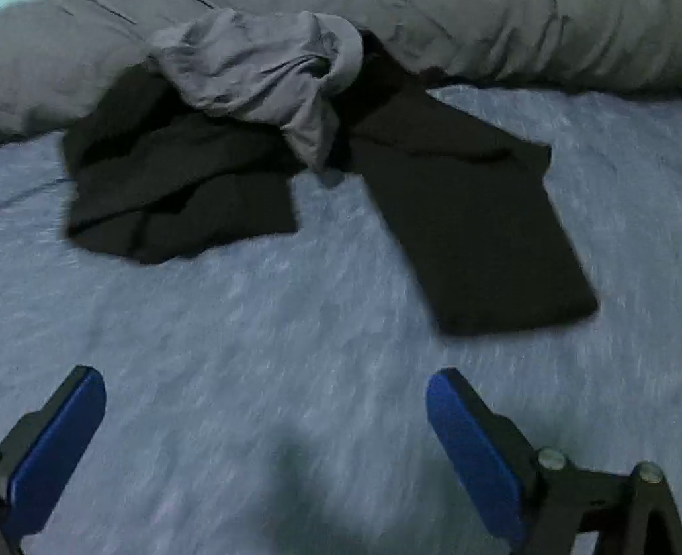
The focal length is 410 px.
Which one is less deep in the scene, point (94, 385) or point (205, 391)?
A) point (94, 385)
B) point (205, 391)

A) point (94, 385)

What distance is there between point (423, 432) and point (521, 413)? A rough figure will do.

2 inches

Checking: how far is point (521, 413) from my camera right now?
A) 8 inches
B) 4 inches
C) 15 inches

A) 8 inches

